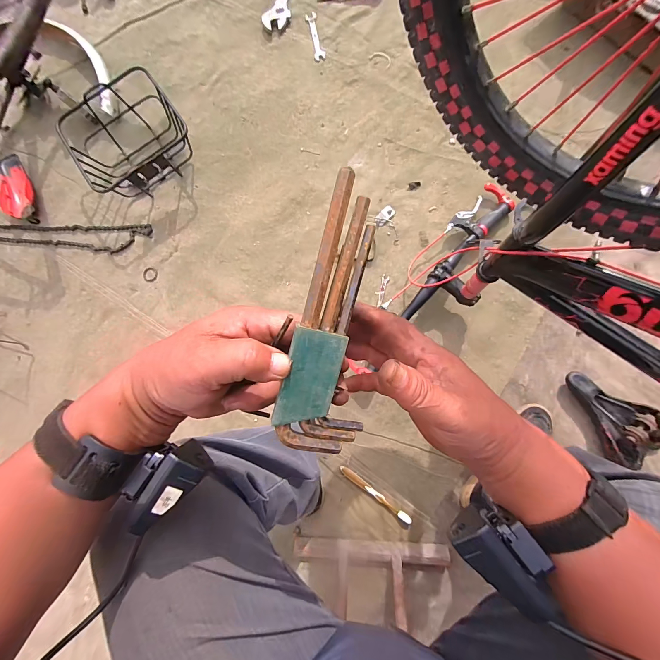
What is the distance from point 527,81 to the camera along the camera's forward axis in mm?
824

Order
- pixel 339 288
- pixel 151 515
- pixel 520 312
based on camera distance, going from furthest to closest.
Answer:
pixel 520 312, pixel 151 515, pixel 339 288

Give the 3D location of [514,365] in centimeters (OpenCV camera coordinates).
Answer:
(42.2, 8.1, 72.7)

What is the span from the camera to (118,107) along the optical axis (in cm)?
82.3

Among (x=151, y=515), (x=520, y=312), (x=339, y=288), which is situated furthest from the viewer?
(x=520, y=312)

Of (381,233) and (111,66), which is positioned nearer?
(381,233)

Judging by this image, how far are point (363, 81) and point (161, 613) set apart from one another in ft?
3.564

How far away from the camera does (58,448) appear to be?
0.674ft

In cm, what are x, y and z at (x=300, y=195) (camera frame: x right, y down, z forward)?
(-7.7, -34.2, 81.2)

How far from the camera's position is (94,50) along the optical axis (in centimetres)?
82.3

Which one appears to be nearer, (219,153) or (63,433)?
(63,433)

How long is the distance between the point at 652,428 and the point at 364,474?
574mm

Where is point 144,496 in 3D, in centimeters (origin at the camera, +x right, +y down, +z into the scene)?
(-13.6, 12.2, 23.3)

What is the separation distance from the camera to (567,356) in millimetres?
727

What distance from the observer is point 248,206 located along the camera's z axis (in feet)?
2.667

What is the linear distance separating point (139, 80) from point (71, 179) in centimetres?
31.4

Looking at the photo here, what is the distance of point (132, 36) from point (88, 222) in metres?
0.543

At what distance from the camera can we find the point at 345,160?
2.697ft

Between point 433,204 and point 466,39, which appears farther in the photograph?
point 433,204

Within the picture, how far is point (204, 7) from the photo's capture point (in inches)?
34.29

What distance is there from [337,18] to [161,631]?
125.9cm

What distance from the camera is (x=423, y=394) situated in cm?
19.4

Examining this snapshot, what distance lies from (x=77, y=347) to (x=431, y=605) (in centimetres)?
101.8
